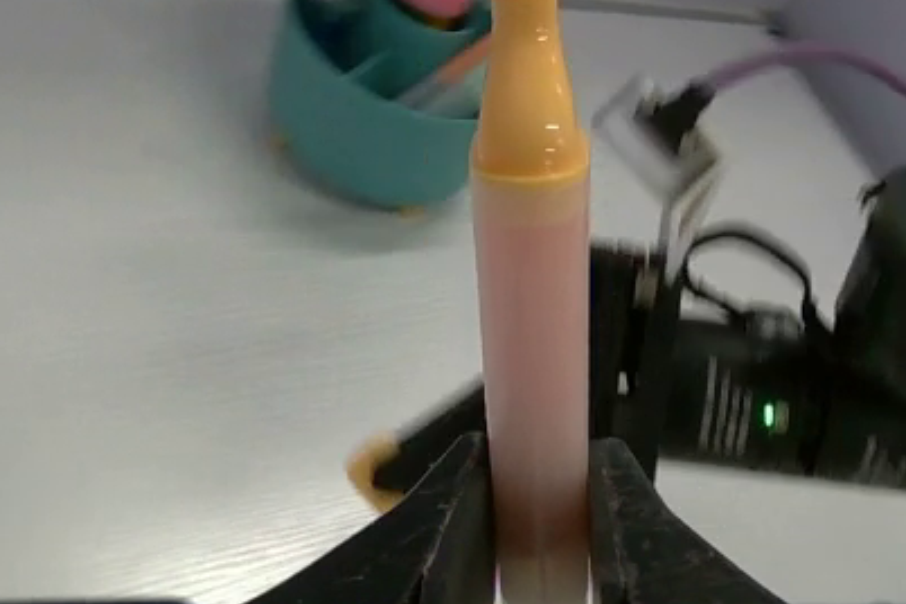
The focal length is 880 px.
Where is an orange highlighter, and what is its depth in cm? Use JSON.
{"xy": [530, 147], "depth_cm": 10.0}
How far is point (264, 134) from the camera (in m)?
0.544
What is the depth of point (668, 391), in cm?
29.0
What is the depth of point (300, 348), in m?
0.474
